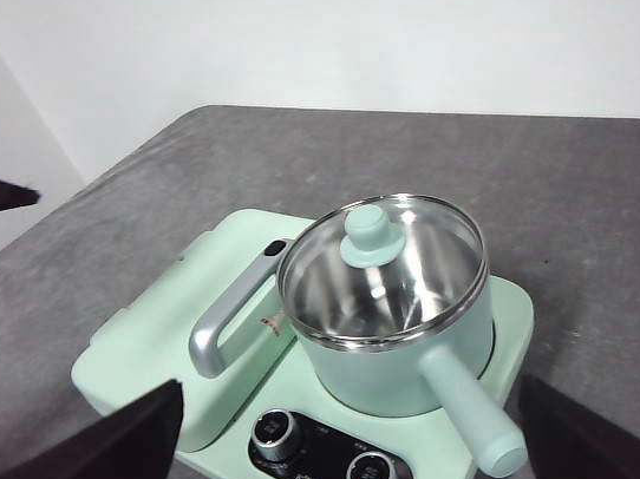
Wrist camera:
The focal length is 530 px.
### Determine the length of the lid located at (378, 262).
15.1 centimeters

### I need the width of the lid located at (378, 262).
10.1 centimeters

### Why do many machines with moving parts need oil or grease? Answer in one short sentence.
It reduces friction and wear between the parts that rub together.

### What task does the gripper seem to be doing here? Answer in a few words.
Probably reaching for the pot's handle

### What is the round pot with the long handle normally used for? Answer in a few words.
Cooking or heating food

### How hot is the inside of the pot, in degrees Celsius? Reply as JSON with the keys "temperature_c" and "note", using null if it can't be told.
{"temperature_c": null, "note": "The temperature can't be told from a photo."}

